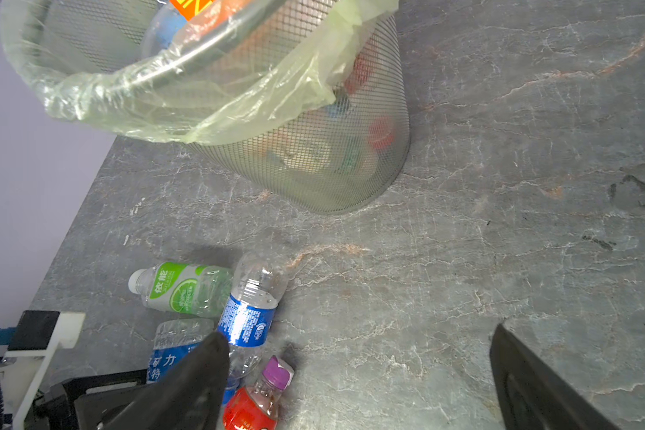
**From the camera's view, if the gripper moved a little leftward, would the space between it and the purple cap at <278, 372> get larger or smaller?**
smaller

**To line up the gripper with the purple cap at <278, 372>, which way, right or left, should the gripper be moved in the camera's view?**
left

